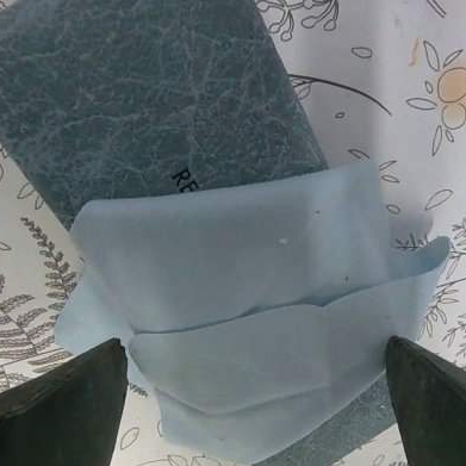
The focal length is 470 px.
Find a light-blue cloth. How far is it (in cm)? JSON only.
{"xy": [256, 300], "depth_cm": 13.0}
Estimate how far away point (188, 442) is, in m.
0.152
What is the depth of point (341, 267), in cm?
13.2
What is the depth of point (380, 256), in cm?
13.8
